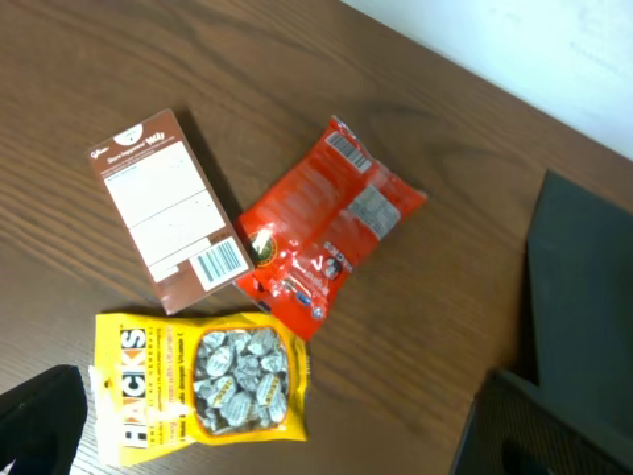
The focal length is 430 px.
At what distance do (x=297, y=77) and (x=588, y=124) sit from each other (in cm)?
32.5

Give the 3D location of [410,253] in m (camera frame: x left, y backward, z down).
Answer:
(-0.087, -0.409, 0.015)

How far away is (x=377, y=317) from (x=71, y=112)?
1.058 feet

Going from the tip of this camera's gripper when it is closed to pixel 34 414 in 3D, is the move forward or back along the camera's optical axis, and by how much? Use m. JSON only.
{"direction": "back", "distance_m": 0.021}

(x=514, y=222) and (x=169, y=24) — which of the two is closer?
(x=169, y=24)

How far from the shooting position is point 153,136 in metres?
0.33

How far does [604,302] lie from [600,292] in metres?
0.01

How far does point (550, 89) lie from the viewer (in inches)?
18.55

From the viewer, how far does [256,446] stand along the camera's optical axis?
34.9 centimetres

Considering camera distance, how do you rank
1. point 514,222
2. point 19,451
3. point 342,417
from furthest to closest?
1. point 514,222
2. point 342,417
3. point 19,451

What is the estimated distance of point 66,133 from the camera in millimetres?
346

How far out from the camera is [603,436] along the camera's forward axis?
2.65 inches

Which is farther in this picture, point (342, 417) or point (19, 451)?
point (342, 417)

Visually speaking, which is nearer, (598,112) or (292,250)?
(292,250)

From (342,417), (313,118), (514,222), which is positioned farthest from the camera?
(514,222)

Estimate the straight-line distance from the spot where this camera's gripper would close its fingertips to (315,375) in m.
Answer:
0.29

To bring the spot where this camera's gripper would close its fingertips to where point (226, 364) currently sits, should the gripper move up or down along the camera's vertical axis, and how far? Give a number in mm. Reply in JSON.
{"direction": "down", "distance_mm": 65}

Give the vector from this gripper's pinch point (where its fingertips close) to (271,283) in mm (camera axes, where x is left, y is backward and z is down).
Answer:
(29, -258, 4)

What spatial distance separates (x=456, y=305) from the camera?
0.41 metres

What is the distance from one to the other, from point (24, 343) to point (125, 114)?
0.679 feet

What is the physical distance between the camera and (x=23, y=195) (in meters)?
0.33

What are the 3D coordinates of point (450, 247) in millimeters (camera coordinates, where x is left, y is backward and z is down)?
(-126, -420, 9)

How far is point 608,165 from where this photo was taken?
1.581 ft

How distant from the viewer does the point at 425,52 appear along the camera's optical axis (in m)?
0.45

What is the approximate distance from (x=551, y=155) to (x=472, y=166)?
0.09 metres

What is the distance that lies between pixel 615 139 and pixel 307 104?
34.6 centimetres

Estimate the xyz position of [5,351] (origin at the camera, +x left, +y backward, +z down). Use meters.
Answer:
(0.242, -0.311, 0.089)
